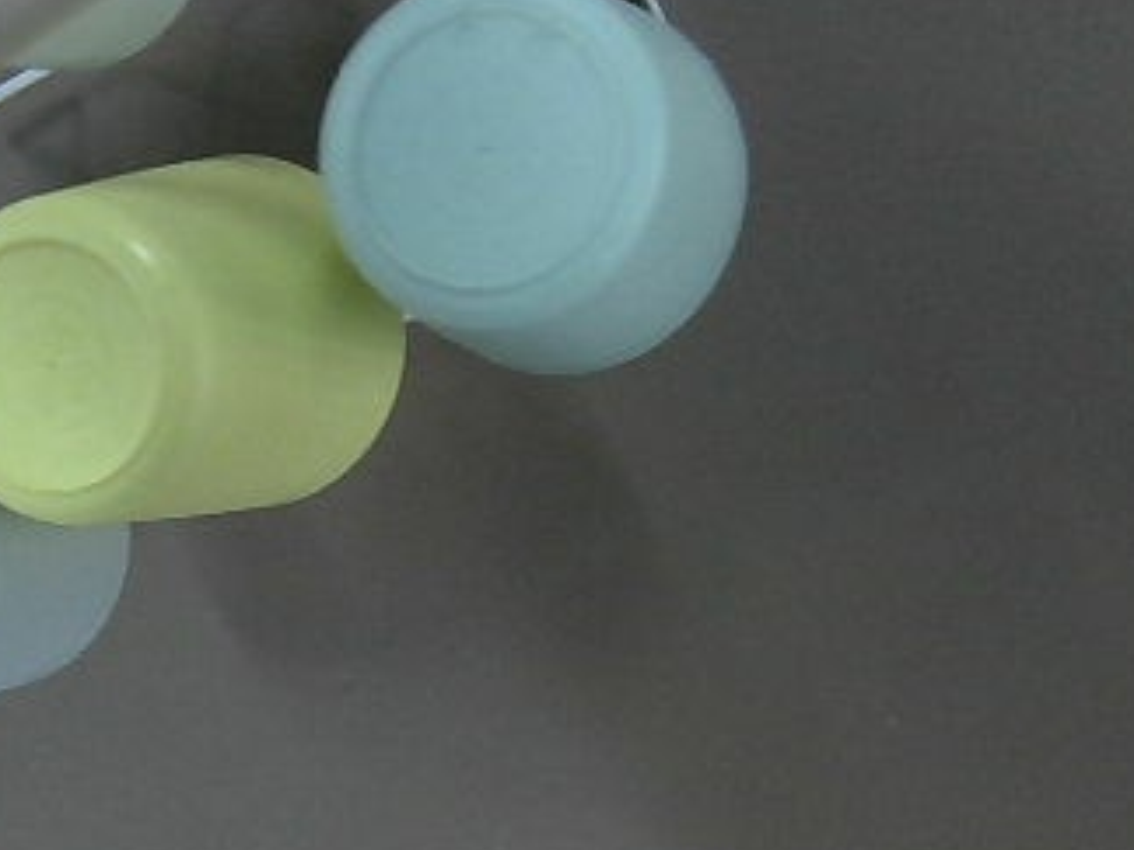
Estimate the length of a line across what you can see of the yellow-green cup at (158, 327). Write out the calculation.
Physical size: about 6.0 cm
Endpoints: (134, 176), (189, 510)
Size in pixels = sqrt((189 - 134)^2 + (510 - 176)^2) = 338 px
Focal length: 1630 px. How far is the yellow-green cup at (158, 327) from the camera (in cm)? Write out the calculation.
Depth = focal length * physical size / size in pixels = 1630 * 6.0 / 338 = 28.9 cm
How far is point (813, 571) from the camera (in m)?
0.422
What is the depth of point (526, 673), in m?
0.438
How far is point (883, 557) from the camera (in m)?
0.419
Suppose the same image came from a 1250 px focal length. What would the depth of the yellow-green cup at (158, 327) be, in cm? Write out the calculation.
Depth = focal length * physical size / size in pixels = 1250 * 6.0 / 338 = 22.2 cm
